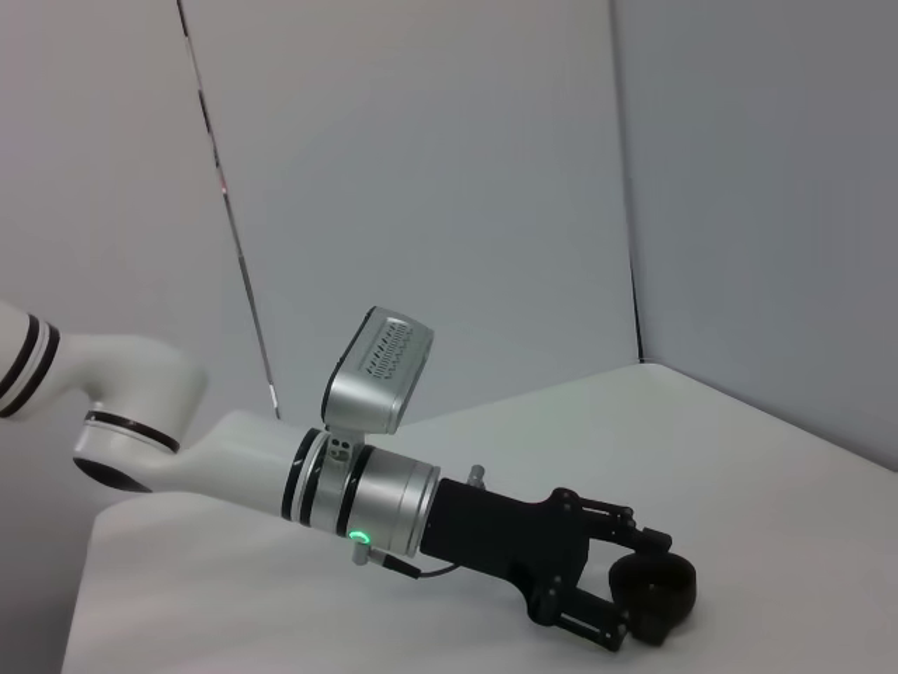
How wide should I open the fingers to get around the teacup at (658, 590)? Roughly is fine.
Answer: 5 cm
